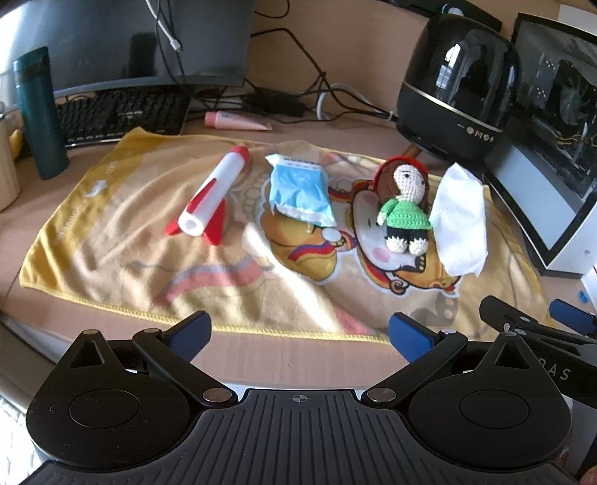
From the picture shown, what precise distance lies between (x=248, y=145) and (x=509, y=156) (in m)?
0.503

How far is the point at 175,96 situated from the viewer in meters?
0.419

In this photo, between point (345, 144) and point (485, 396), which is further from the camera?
point (345, 144)

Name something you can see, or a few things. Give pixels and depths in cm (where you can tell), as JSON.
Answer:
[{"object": "keyboard", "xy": [119, 116], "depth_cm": 38.0}, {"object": "bench", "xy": [336, 127], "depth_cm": 53.1}, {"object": "crocheted doll", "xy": [405, 203], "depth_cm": 31.1}, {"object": "white paper towel", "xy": [461, 224], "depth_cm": 29.0}, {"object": "yellow cartoon-print towel", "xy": [112, 231], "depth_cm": 25.5}, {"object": "dark green flask", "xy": [39, 112]}]

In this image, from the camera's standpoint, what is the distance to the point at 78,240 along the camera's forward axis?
0.772 feet

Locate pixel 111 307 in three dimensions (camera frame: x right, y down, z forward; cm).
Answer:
(-16.6, 5.8, 19.9)

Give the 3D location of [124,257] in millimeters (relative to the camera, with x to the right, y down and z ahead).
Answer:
(-173, 16, 235)

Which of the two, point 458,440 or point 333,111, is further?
point 333,111

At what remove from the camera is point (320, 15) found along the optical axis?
417 mm

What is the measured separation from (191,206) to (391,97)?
50.9 centimetres

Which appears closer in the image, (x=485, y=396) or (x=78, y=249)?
(x=485, y=396)

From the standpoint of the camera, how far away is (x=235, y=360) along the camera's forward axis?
193mm

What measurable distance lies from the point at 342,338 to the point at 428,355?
149 millimetres

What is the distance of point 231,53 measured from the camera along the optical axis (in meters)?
0.355

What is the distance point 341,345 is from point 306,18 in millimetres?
571

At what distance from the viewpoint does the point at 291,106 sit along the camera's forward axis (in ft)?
1.718

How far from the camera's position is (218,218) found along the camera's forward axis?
0.287 m

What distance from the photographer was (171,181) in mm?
326
